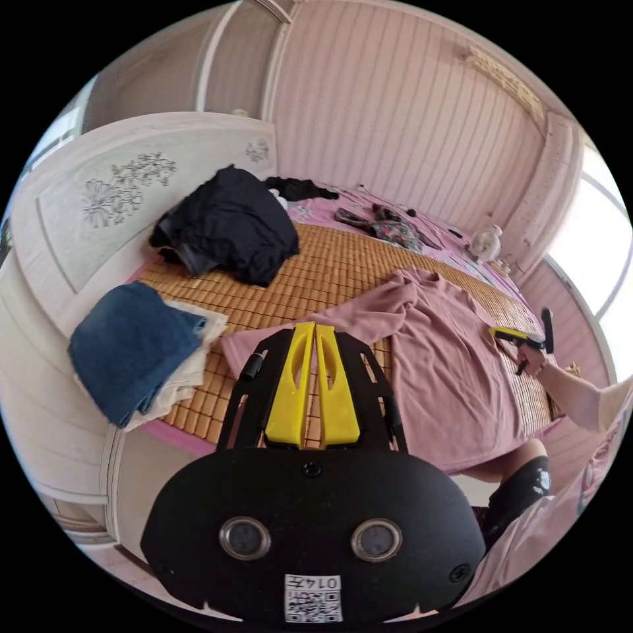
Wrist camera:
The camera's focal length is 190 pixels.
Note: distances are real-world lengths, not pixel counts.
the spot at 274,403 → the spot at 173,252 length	680 mm
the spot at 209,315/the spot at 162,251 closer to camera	the spot at 209,315
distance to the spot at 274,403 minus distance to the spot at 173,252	-410 mm
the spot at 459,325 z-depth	569 mm
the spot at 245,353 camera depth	353 mm
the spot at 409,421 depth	336 mm
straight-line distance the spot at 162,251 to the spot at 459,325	1099 mm
